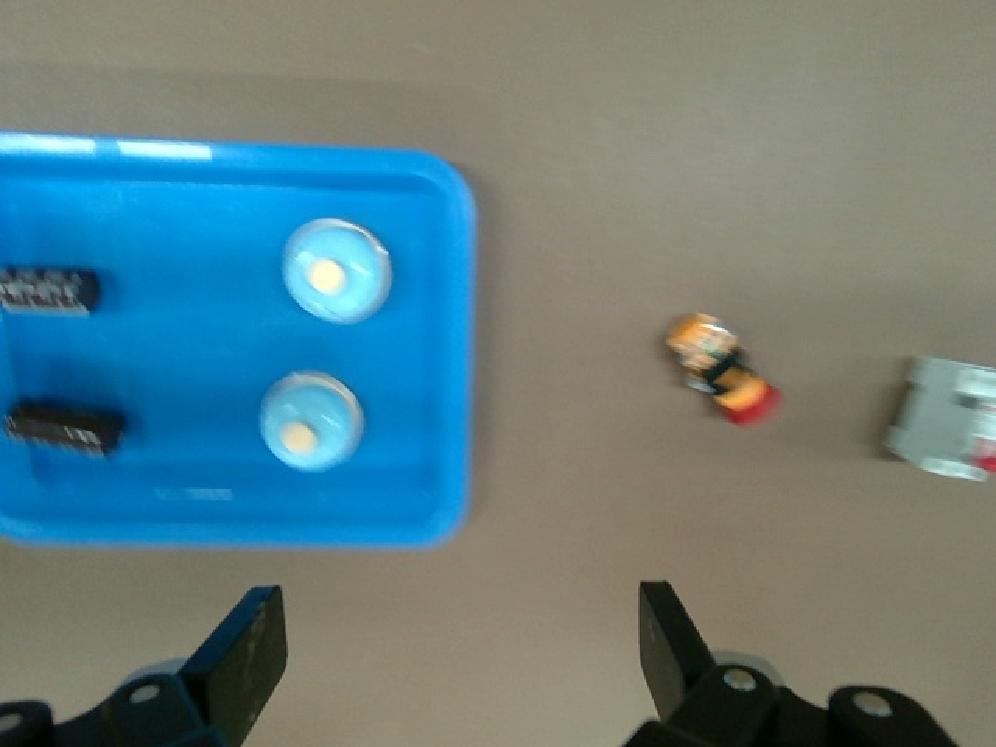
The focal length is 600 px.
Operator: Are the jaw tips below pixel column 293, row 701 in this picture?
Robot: no
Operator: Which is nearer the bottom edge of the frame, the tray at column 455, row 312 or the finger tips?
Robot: the finger tips
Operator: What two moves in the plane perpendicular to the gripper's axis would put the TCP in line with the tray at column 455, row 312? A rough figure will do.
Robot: left 0.02 m / up 0.07 m
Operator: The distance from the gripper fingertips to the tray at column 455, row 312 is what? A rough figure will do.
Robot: 0.24 m
